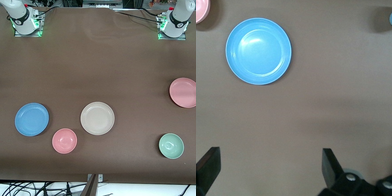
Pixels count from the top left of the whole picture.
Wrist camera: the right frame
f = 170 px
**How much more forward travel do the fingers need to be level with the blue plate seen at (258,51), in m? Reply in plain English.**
Moving straight along its axis, the tool tip reaches the level of the blue plate seen at (258,51) after 0.393m.

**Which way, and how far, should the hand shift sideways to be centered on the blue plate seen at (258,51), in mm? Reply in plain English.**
To line the gripper up with the blue plate seen at (258,51), it needs to move 65mm left.

